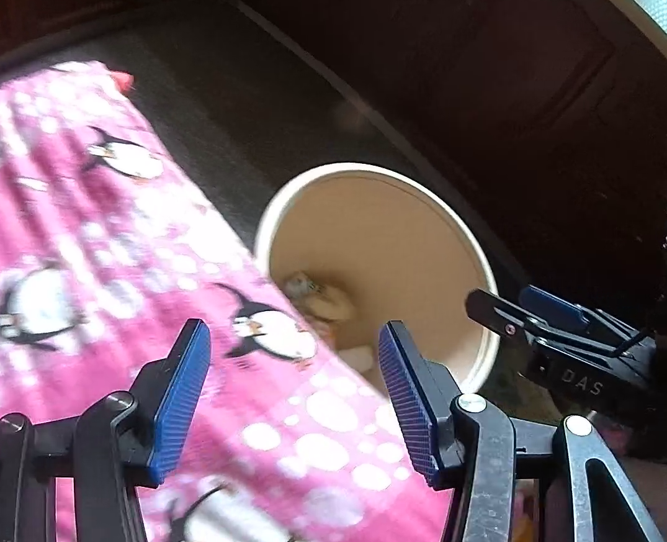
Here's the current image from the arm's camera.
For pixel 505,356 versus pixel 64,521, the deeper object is pixel 505,356.
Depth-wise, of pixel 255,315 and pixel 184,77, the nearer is pixel 255,315.
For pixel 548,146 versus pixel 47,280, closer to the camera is pixel 47,280.
